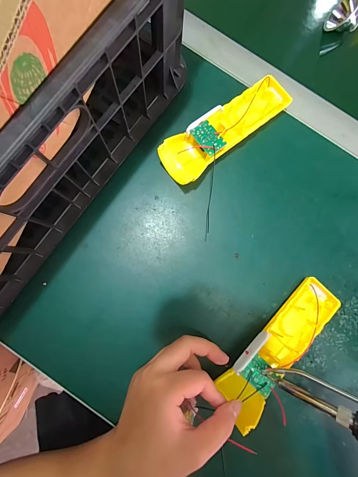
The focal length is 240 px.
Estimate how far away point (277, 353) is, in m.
0.23
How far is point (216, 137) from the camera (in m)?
0.26
